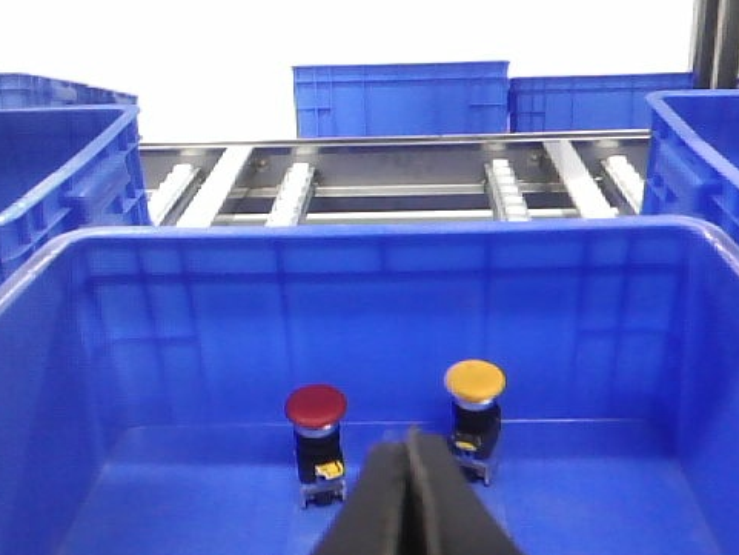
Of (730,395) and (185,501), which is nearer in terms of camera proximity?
(730,395)

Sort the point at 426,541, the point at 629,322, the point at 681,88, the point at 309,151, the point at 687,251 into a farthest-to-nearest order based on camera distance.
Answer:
the point at 681,88
the point at 309,151
the point at 629,322
the point at 687,251
the point at 426,541

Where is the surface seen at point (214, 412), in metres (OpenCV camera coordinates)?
(-0.114, 0.099, 0.558)

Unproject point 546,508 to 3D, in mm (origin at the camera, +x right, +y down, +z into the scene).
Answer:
(112, 146, 472)

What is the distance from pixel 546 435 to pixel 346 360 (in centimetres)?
15.3

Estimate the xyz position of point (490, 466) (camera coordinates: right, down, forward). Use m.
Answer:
(0.080, 0.125, 0.492)

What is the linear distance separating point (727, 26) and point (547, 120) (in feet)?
1.629

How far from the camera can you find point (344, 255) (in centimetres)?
49.4

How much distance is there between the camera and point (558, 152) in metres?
1.059

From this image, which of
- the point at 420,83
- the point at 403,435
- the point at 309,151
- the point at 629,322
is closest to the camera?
the point at 629,322

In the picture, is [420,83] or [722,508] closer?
[722,508]

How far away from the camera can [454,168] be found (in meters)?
1.129

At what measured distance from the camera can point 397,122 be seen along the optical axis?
146.5 cm

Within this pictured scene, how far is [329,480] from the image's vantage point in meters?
0.477

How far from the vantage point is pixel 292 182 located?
1081mm

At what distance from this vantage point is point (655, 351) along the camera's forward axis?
514 millimetres

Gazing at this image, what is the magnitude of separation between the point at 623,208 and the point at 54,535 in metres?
0.801

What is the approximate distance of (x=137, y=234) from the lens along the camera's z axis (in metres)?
0.501

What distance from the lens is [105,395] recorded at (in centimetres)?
53.7

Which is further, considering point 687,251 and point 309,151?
point 309,151

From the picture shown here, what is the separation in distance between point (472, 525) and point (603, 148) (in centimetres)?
107.8

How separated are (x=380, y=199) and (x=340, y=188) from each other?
64 mm

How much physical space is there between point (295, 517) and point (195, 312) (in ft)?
0.501
